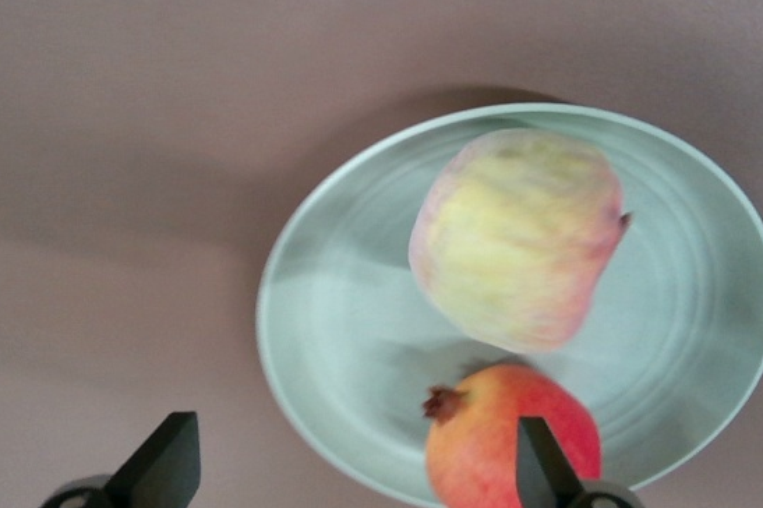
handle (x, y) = not visible
offset to the pale yellow-green fruit at column 518, row 240, gripper frame = right: 49 millimeters; up: 55 millimeters; forward: 14 millimeters
